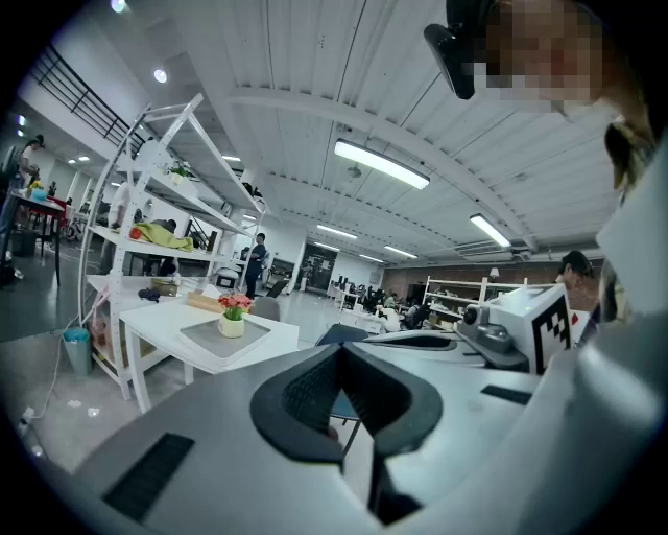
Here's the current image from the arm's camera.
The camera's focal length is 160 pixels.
[request] Along the viewing direction, how far away is the potted flower located at column 231, row 317?
[reply] ~2.0 ft
[request] What's the camera depth reading for the point at column 230, row 232?
[reply] ~7.8 ft
[request] What's the distance between the grey tray located at column 208, row 339 and the potted flower located at column 231, row 317?
[reply] ~0.5 ft
[request] Going by depth from the camera, is the point at column 333, row 189 the nearer one relative to the grey tray located at column 208, row 339?
[reply] No
[request] Need depth of the point at column 311, row 123 from the camera.
[reply] ~5.3 ft
